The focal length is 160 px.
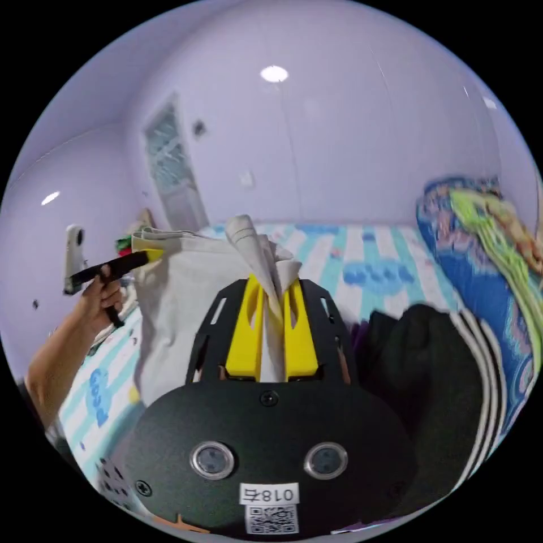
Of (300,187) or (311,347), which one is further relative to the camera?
(300,187)

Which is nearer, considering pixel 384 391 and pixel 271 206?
pixel 384 391

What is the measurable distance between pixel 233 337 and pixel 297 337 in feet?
0.100

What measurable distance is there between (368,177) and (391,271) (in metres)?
0.599

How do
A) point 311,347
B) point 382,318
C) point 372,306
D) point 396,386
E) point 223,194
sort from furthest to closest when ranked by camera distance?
point 223,194 > point 372,306 > point 382,318 > point 396,386 > point 311,347

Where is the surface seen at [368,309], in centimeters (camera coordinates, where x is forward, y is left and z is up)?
(36.0, -24.5, -8.1)

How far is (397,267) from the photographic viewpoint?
17.81 inches

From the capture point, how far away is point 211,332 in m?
0.074

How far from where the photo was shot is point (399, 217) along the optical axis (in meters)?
0.716

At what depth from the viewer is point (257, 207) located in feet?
3.726

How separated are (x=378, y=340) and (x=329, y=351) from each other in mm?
203

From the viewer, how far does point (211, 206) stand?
1.341 meters

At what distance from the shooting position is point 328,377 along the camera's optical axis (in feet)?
0.182

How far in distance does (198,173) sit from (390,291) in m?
1.627

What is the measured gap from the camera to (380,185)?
67.4 cm

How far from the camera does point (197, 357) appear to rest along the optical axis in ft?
0.205

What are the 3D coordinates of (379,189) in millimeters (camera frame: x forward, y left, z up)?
(692, -597, 497)

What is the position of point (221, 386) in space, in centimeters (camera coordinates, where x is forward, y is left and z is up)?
(4.8, 1.9, -3.9)

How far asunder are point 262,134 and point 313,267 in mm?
939

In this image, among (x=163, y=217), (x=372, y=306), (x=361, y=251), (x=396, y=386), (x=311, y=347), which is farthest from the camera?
(x=163, y=217)

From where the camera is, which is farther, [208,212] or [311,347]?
[208,212]

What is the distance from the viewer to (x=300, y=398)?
1.76 inches

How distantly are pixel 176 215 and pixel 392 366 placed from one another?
227.5cm
